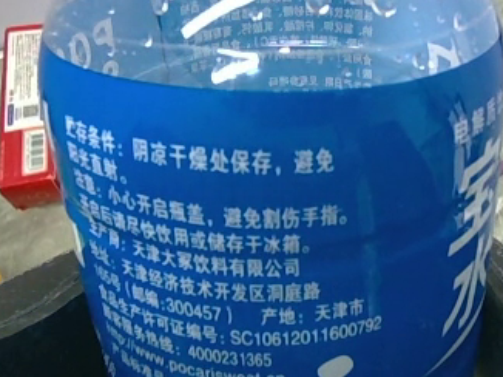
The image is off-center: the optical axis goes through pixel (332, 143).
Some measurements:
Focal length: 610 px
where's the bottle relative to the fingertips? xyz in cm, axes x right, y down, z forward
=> 0.0, -2.7, -8.5
